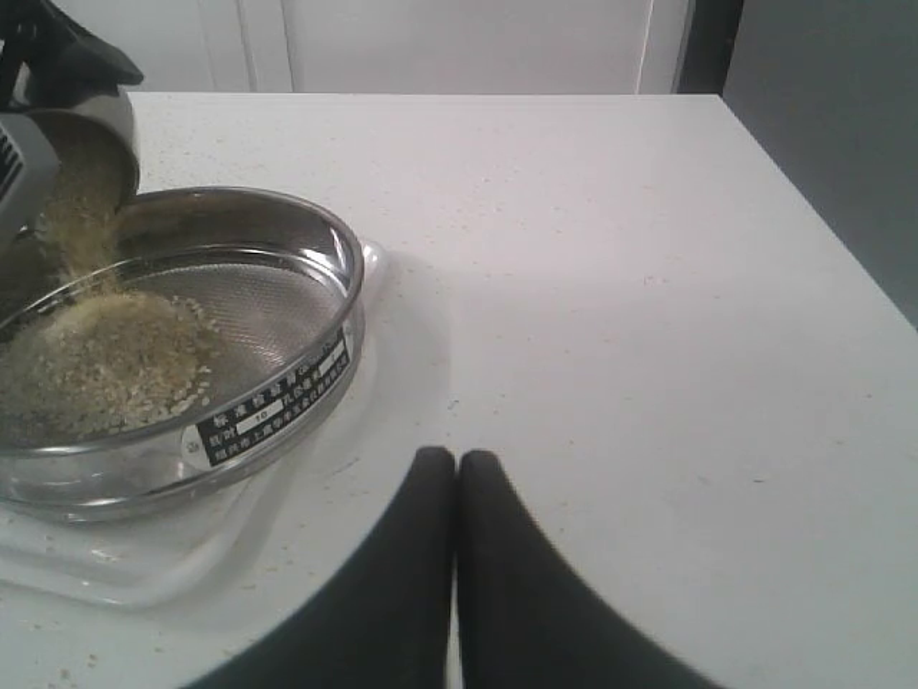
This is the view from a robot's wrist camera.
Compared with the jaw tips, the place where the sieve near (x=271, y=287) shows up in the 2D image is higher.
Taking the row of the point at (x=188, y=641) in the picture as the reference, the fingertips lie above it.
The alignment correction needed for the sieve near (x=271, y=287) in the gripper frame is 106 millimeters to the left and 61 millimeters down.
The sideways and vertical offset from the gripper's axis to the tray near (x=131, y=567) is 125 millimeters to the left and 119 millimeters down.
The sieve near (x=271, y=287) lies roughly 325 millimeters from the fingertips.
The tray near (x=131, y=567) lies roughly 215 millimeters from the fingertips.
